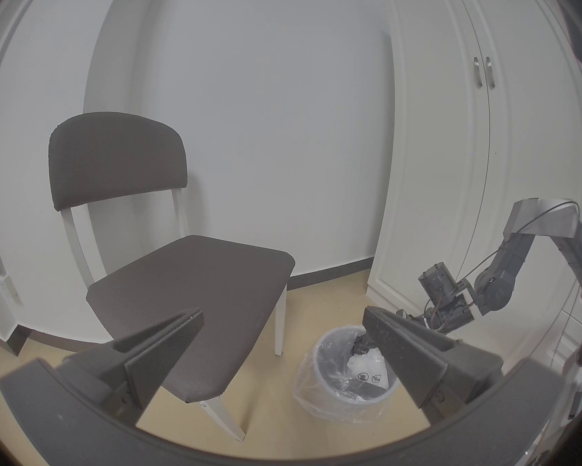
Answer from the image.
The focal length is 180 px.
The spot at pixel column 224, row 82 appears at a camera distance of 511 millimetres.
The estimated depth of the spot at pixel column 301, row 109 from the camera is 664 millimetres.
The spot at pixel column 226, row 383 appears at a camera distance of 165 millimetres.
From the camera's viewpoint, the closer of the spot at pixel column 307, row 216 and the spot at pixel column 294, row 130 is the spot at pixel column 294, row 130.
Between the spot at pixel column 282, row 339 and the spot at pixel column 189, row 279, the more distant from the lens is the spot at pixel column 282, row 339.
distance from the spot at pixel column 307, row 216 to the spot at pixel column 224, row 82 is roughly 682 millimetres
